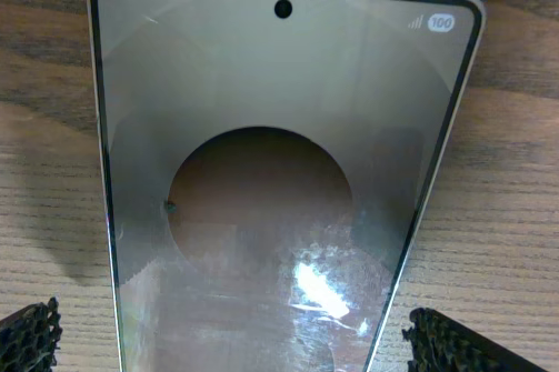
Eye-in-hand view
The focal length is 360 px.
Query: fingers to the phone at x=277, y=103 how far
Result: 5.8 cm
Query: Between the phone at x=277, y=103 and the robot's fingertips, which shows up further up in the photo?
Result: the phone at x=277, y=103
